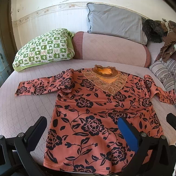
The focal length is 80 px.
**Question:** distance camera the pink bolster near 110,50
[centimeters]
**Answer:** Approximately 69.8 centimeters.

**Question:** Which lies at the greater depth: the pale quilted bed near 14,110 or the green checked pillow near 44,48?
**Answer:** The green checked pillow.

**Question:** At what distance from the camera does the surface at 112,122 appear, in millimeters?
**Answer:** Approximately 269 millimeters.

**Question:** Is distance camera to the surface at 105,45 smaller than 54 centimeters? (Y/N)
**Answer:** N.

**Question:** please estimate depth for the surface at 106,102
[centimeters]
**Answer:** Approximately 35.9 centimeters.

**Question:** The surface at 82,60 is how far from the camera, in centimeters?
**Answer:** Approximately 68.8 centimeters.

